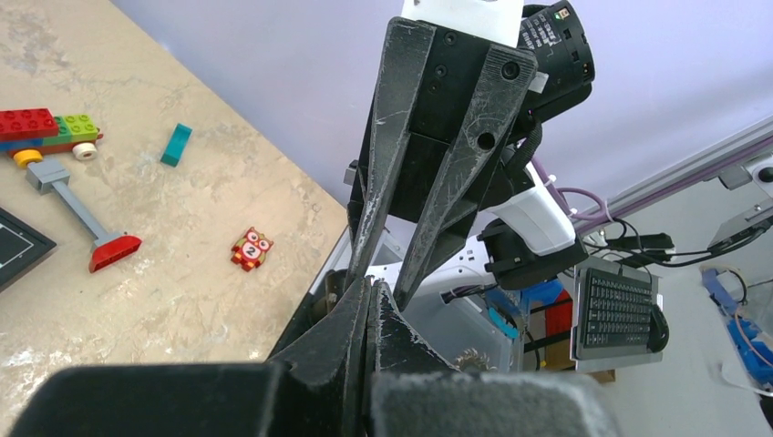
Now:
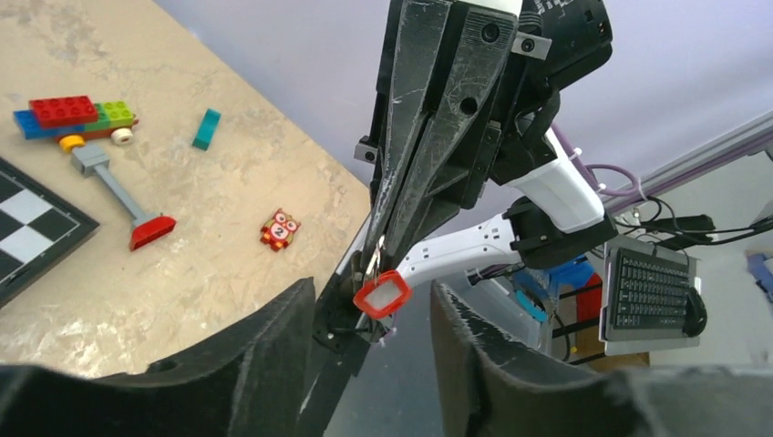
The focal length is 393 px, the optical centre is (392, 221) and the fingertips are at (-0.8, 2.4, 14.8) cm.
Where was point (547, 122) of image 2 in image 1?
[529, 153]
